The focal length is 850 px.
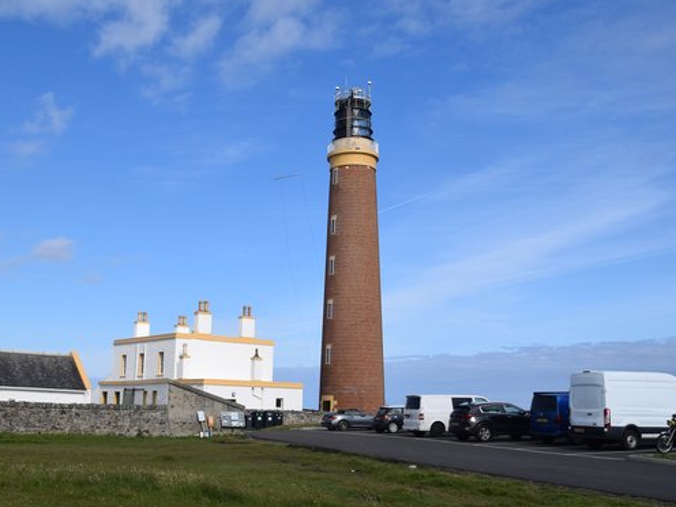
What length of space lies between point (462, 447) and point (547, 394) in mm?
5391

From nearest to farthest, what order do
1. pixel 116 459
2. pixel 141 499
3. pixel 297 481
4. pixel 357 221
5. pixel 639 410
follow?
pixel 141 499, pixel 297 481, pixel 116 459, pixel 639 410, pixel 357 221

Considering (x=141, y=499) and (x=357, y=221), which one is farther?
(x=357, y=221)

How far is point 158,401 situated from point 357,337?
13.1m

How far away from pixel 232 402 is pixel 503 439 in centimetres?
1795

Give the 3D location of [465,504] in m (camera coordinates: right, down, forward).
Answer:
(2.41, 4.79, 16.65)

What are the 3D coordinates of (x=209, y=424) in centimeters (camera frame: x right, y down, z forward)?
(-664, 880, 4369)

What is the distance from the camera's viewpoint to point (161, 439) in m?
38.2

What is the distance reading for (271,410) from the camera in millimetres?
50979

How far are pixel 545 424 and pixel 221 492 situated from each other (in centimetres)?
2069

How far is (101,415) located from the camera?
1545 inches

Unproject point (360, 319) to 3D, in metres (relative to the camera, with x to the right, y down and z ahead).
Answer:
(1.39, 4.21, 54.64)

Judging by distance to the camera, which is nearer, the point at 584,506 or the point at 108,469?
the point at 584,506

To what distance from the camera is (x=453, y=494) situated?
18.3 m

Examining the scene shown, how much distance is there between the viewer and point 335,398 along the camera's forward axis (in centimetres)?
5469

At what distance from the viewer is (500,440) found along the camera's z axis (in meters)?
35.9

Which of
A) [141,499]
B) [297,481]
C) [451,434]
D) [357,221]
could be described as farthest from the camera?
[357,221]

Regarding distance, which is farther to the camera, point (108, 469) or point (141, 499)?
point (108, 469)

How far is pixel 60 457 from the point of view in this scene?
24.6 meters

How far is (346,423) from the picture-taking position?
47.1m

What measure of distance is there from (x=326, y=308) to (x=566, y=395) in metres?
24.2

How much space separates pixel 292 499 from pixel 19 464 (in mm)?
8303

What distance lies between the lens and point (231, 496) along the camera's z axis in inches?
628
